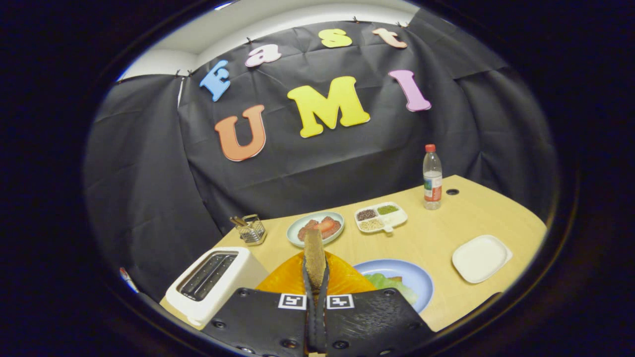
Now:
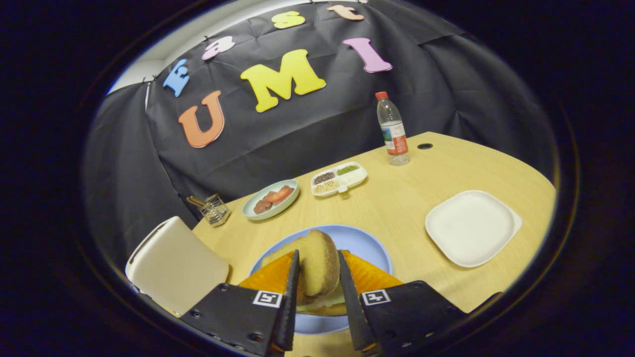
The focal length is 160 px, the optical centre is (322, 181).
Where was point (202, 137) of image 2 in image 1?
[239, 150]
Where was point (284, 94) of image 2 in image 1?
[329, 123]
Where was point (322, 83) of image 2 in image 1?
[367, 117]
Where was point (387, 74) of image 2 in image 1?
[425, 112]
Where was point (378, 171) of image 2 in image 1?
[415, 214]
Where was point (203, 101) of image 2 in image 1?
[244, 113]
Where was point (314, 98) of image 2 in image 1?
[357, 131]
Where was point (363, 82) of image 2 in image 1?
[404, 120]
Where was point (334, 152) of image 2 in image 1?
[370, 186]
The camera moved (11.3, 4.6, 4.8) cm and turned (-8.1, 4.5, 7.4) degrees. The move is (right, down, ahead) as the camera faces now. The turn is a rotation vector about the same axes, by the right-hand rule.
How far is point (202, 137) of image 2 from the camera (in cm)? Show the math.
Same point in image 1: (239, 150)
Lens distortion: too large to triangulate
Depth: about 62.9 cm
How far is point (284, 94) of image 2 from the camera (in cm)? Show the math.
Same point in image 1: (329, 123)
Lens distortion: too large to triangulate
Depth: about 61.1 cm
